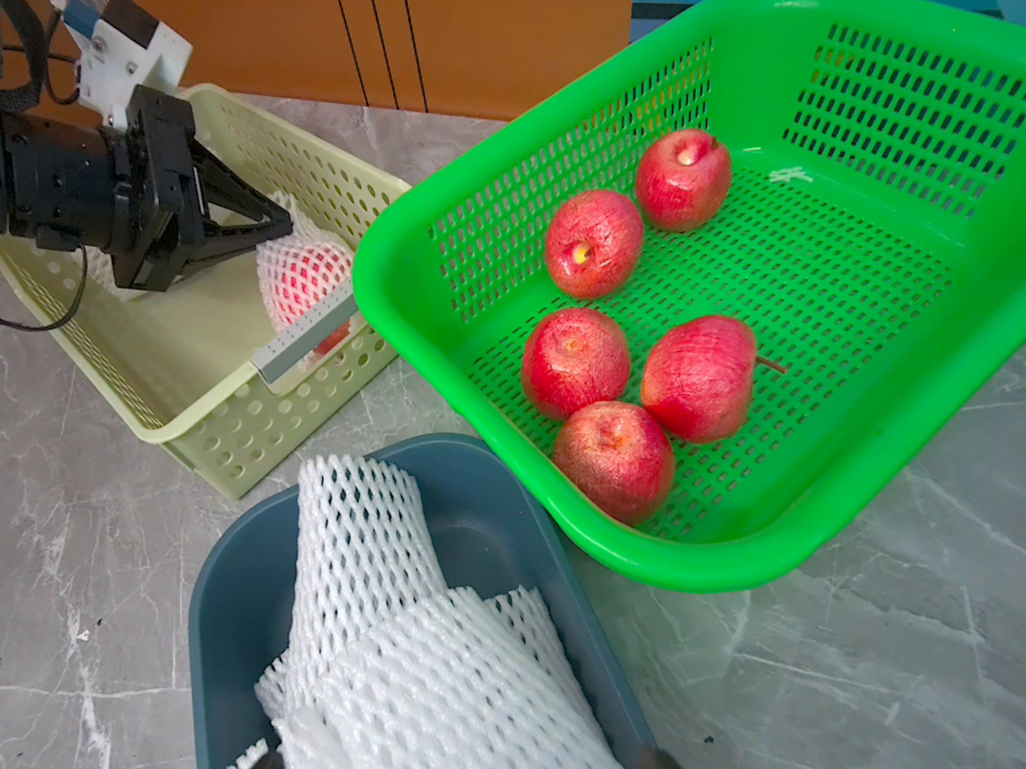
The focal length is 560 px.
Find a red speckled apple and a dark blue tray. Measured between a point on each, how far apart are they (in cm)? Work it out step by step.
Red speckled apple: pixel (687, 164), depth ≈ 36.6 cm
Dark blue tray: pixel (493, 532), depth ≈ 31.3 cm
Difference across the image ≈ 25.6 cm
Depth difference = 36.6 - 31.3 = 5.3 cm
Total distance = sqrt(difference across the image^2 + depth difference^2) = sqrt(25.6^2 + 5.3^2) = 26.1 cm
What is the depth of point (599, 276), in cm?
35.8
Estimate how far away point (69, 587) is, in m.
0.347
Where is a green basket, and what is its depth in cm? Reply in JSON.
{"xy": [990, 147], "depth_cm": 32.9}
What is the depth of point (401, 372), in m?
0.391
